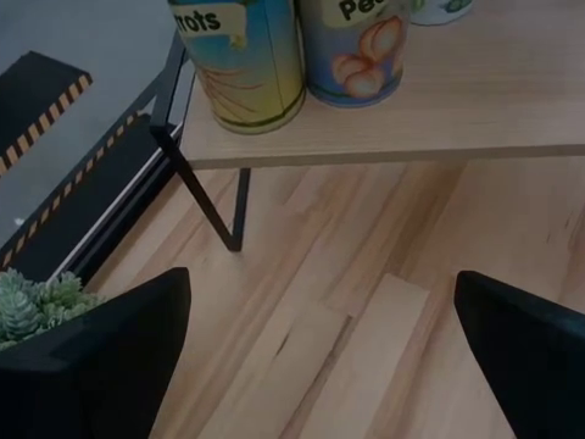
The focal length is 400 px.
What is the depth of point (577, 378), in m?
0.069
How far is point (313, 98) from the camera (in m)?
0.269
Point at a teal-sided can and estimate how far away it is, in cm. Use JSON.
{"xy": [355, 29], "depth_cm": 21.0}
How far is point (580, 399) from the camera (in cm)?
6.8
